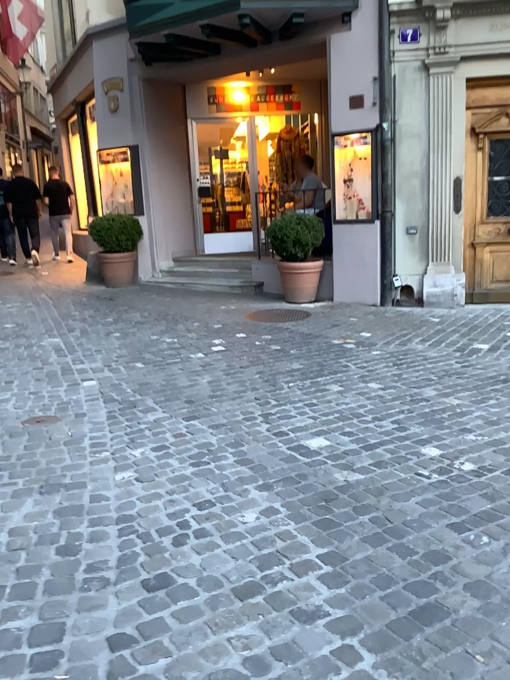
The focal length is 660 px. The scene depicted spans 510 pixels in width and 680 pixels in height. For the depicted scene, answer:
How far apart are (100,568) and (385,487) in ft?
4.01

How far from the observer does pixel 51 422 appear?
12.4 ft

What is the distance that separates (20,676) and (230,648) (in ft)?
1.83

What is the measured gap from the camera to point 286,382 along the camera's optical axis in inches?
178

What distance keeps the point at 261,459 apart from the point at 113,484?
2.31 ft

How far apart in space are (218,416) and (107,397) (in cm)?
82

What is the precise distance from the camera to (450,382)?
448cm

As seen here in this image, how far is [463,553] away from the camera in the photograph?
2.26 meters

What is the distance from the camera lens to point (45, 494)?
2.86 m

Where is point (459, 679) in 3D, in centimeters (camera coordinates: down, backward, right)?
(86, -168, 52)

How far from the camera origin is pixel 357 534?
2.42 meters

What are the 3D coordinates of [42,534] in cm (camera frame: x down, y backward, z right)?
(73, -251, -80)

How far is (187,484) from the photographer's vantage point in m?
2.91

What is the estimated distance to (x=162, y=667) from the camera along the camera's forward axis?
5.81 feet

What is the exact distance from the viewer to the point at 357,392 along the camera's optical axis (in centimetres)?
429

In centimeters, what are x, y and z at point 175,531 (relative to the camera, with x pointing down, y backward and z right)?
(72, -249, -30)

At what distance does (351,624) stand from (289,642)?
194 mm
